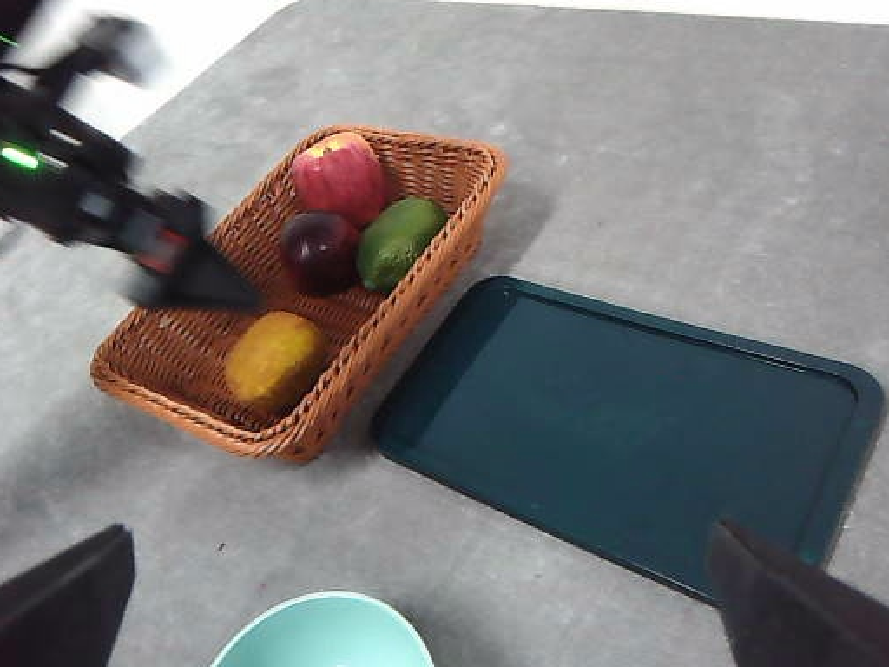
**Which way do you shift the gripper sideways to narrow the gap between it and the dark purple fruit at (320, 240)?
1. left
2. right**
1. left

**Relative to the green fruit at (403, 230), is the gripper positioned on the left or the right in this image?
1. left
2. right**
2. right

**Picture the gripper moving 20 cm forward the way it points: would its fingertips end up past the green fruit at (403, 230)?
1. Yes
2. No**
2. No

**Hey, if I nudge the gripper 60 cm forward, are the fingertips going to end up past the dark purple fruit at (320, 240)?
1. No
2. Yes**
2. Yes

